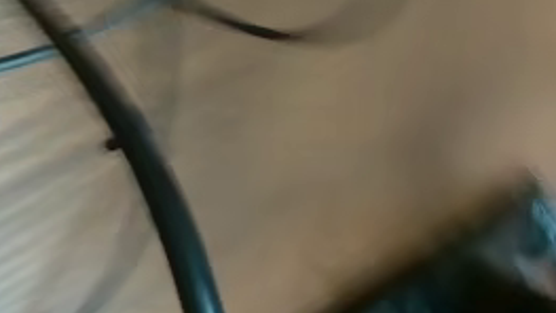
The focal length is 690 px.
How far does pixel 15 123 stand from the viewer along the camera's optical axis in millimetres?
287

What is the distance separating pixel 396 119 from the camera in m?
0.462

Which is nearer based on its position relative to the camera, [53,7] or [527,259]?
[53,7]

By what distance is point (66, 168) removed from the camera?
0.309 metres

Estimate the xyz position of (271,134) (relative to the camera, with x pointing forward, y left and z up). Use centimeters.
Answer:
(38.9, 0.4, 1.3)

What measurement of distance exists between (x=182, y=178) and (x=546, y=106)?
0.371m

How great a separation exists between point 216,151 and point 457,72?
0.700 feet

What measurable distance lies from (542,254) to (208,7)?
1.358 ft

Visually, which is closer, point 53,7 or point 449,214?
point 53,7

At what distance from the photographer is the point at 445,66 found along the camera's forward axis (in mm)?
483

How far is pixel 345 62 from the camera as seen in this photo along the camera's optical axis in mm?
414

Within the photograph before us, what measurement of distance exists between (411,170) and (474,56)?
9.7 cm

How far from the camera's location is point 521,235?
0.580 meters

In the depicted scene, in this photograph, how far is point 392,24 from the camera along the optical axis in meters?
0.433

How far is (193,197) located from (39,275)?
89mm

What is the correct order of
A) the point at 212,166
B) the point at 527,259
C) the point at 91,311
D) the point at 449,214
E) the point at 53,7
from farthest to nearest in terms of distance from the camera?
the point at 527,259 > the point at 449,214 > the point at 212,166 > the point at 91,311 > the point at 53,7

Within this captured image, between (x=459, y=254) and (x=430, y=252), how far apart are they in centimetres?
2.1

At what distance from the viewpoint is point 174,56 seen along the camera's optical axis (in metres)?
0.331

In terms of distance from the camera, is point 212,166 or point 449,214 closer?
point 212,166

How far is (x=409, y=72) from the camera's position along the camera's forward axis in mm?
457

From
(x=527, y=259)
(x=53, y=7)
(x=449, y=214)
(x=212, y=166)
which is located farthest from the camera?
(x=527, y=259)

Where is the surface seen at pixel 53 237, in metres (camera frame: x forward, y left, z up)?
(0.313, 0.104, -0.037)

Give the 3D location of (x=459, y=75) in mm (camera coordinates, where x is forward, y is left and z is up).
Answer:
(498, -129, 58)
